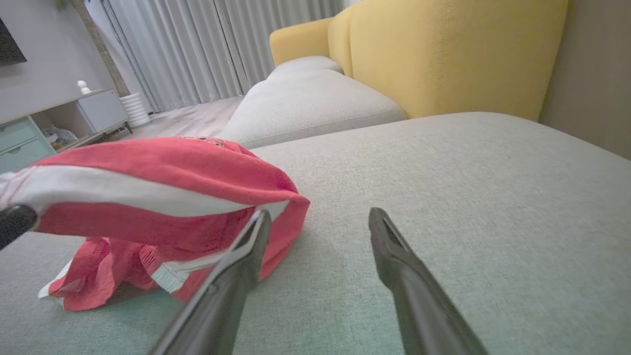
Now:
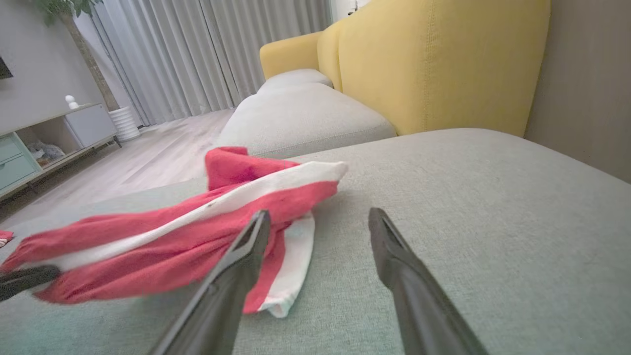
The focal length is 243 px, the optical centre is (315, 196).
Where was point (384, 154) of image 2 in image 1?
[395, 134]
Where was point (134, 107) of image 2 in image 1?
[145, 93]
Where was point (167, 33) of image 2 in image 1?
[177, 18]
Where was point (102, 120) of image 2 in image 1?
[114, 105]
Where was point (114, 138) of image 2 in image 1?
[125, 124]
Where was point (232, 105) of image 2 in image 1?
[242, 93]
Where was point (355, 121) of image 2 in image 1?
[366, 105]
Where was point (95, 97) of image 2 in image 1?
[106, 83]
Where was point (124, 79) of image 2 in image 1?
[134, 65]
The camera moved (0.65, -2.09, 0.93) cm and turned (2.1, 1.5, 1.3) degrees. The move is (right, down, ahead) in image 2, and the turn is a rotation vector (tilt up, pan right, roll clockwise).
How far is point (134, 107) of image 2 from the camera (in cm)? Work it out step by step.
Match in image 1: (145, 93)
Lens distortion: small
Without the rotation = (145, 93) rotated by (-2.1, -1.5, -1.3) degrees = (136, 105)
Shift in x = 136 - 134 = 2 px, too small to triangulate
Depth ≈ 344.6 cm
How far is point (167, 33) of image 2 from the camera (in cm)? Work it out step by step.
Match in image 1: (177, 18)
Lens distortion: small
Without the rotation = (177, 18) rotated by (-2.1, -1.5, -1.3) degrees = (168, 32)
Shift in x = 168 - 167 = 1 px, too small to triangulate
Depth ≈ 307.8 cm
